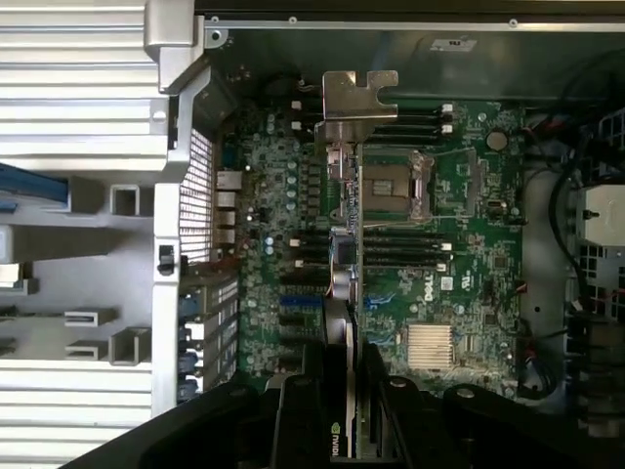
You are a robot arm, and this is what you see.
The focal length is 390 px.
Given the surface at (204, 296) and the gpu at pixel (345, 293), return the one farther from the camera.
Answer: the surface at (204, 296)
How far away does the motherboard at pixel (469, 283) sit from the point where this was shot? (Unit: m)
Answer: 0.384 metres
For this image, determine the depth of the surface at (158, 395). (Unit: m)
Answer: 0.243 metres
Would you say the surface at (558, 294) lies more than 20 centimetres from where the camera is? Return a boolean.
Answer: true
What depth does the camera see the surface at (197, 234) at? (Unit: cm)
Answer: 31.0 centimetres
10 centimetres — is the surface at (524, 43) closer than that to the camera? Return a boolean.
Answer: false
